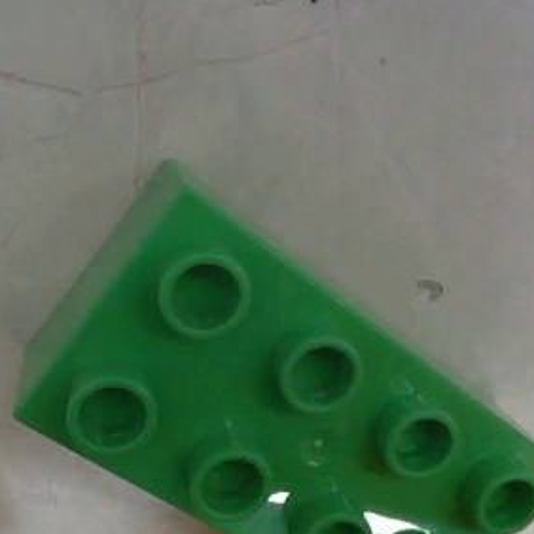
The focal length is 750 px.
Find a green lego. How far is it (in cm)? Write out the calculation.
Pixel: (197, 364)
Edges: (207, 522), (366, 317)
Size in pixels = sqrt((366 - 207)^2 + (522 - 317)^2) = 259 px
True size ≈ 2.9 cm
Depth = focal length * true size / size in pixels = 750 * 2.9 / 259 = 8.4 cm
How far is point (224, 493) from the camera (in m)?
0.087
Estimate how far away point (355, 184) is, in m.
0.099
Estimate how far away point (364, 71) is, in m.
0.094
